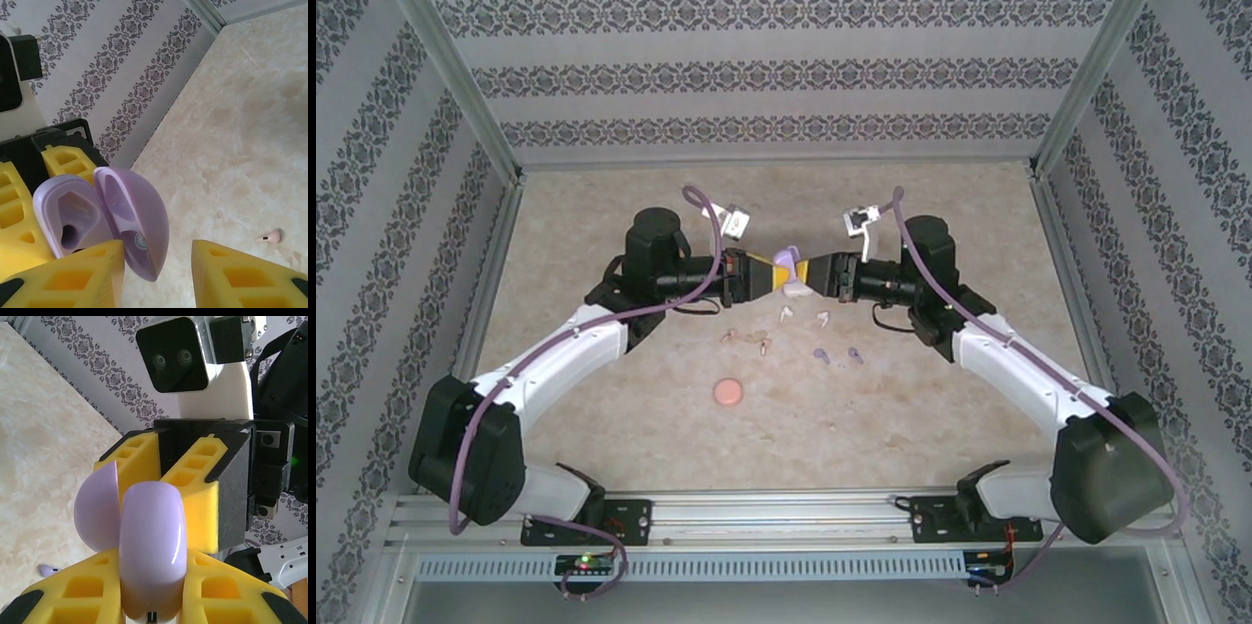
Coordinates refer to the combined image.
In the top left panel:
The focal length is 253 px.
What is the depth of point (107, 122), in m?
0.733
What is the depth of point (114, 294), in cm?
7.8
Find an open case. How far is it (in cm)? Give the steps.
Location: (73, 218)
Endpoints: (33, 198), (168, 233)
Apparent size = sqrt((168 - 33)**2 + (233 - 198)**2) = 139 px
True size ~ 5.0 cm
Distance = focal length * true size / apparent size = 253 * 5.0 / 139 = 9.1 cm
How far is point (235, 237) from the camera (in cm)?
35.8
